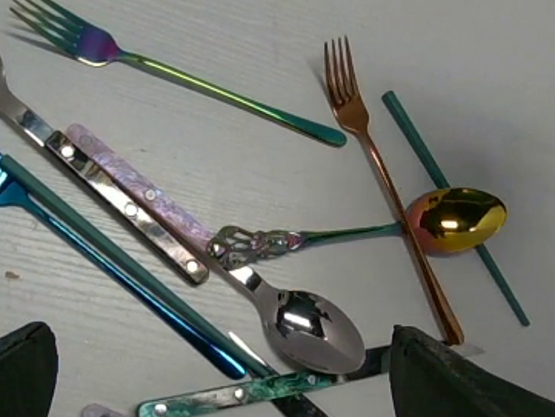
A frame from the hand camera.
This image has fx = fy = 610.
Q: How far back from the iridescent fork at (93, 43) is the teal chopstick at (423, 156) along the optical axis? Don't use digits.
A: Seven centimetres.
Q: How far back from point (411, 396) is the gold spoon at (454, 220) along the optical axis? Don't use digits.
A: Twenty-six centimetres.
Q: Depth check: which is nearer the camera, point (248, 248) or the copper fork at (345, 79)?
A: Point (248, 248).
Q: Could you estimate how far point (354, 53) is from the camera? Don't use digits.
A: Forty-two centimetres.
Q: Please tell me the depth of point (49, 122) as seen from the camera. Don't use digits.
A: Thirty-three centimetres.
Q: Along the viewing direction, how far away is point (251, 46)? Don't use digits.
A: Thirty-nine centimetres.
Q: What's the depth to point (275, 274)? Don't use digits.
A: Thirty-six centimetres.
